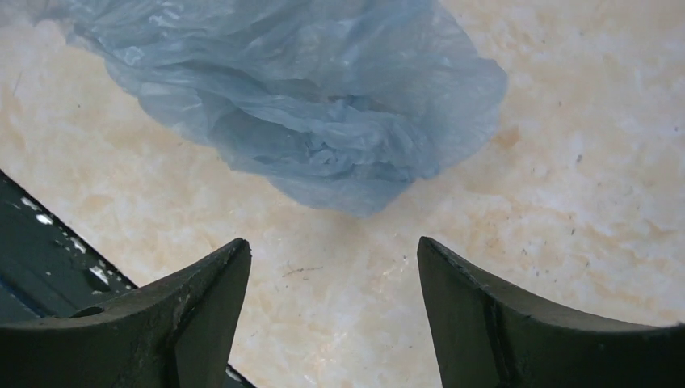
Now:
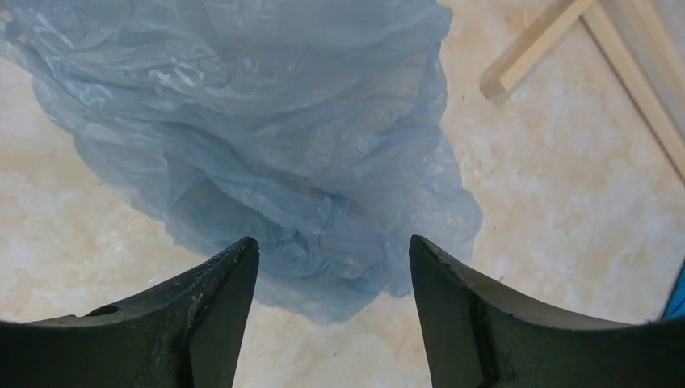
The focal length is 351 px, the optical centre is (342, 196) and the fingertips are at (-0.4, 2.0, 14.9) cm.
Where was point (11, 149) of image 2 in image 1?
[119, 131]
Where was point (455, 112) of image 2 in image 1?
out of view
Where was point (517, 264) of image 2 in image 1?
[599, 139]
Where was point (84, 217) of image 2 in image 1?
[176, 172]
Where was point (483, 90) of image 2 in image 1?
out of view
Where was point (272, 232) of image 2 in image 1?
[304, 144]
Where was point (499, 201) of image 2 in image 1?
[560, 72]
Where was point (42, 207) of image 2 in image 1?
[148, 170]
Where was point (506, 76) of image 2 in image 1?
out of view
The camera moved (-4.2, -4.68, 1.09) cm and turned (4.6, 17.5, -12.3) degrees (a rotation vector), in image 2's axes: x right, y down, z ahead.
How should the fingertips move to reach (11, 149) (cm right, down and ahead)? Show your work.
Same point in image 1: (119, 131)
Lens distortion: small
With the camera's turn undone = (119, 131) rotated by (-4.6, -17.5, 12.3) degrees = (-42, 73)
Shift in y = 73 − 149 = -76 px
Pixels from centre = 73 − 196 = -123 px
Depth = (focal length × move down − pixels from centre × move ahead) / shift = (351 × (-4.68) − (-123) × 1.09) / (-76) = (-1642.68 − (-134.07)) / (-76) = -1508.61 / (-76) = 19.9 cm
Right of the camera ≈ -19.1 cm
Down from the camera ≈ -2.7 cm
Offset = (right, down, depth) − fingertips = (-19.1, -2.7, 19.9) − (-0.4, 2.0, 14.9) = (-18.7, -4.7, 5.0) cm
Is that point where the fingertips would close? no
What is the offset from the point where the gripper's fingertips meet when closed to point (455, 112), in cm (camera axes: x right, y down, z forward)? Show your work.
Same point in image 1: out of view, so can't triangulate
Estimated depth ≈ 28.2 cm
Right of the camera = (x − centre x) × depth / focal length = (455 − 342) × 28.2 / 351 = 9.1 cm
Down from the camera = (y − centre y) × depth / focal length = (112 − 196) × 28.2 / 351 = -6.7 cm
Offset = (right, down, depth) − fingertips = (9.1, -6.7, 28.2) − (-0.4, 2.0, 14.9) = (9.5, -8.7, 13.3) cm
Is that point where the fingertips would close? no
